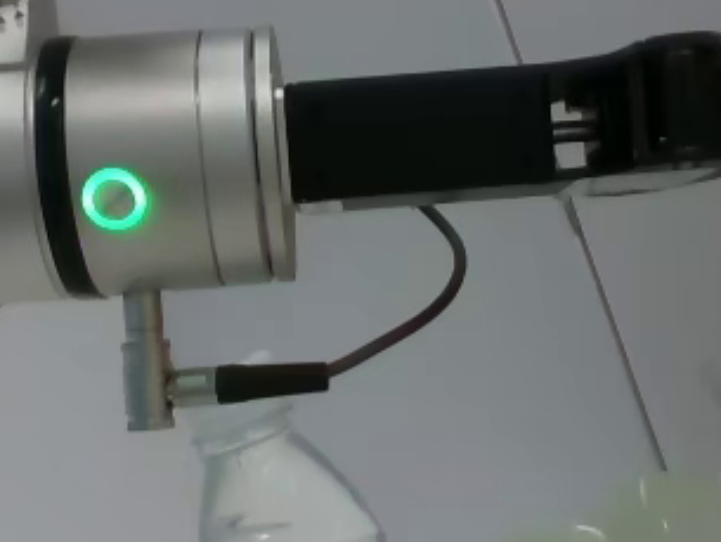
Looking at this photo, is point (152, 173) farther from the camera than point (17, 408)? True or false?
=> False.
Please compare point (473, 301) and point (587, 117) and say which is nearer to the camera. Reply in plain English.
=> Point (587, 117) is in front.
What distance separates point (36, 128) from the camera (m)? Reply in plain English.
=> Around 0.293 m.
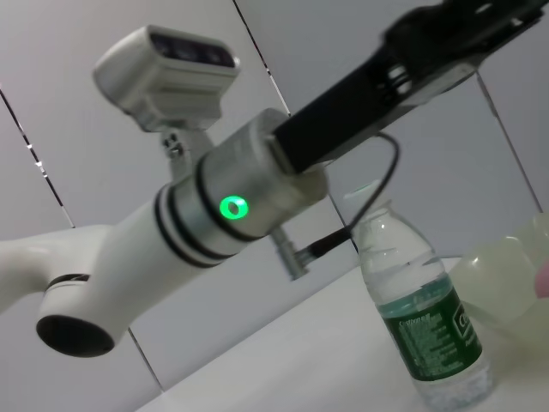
Looking at this photo, is point (332, 29) farther from the camera than point (366, 190)? True or false?
=> True.
Please compare point (467, 166) and point (243, 80) and say which is nearer to the camera. Reply in plain English.
=> Point (467, 166) is in front.
What distance separates point (233, 29) from the camera (m)? Reply in plain English.
=> Around 0.904 m.
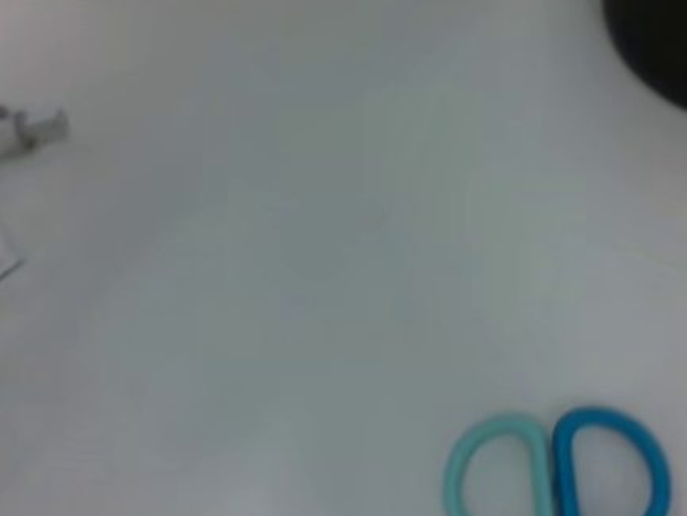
Looking at this photo, is point (483, 496) farther from the camera than point (51, 206)? True or false?
=> False.
What distance separates point (18, 294) from the camera (m)? Reply in plain English.
=> Around 0.271 m.
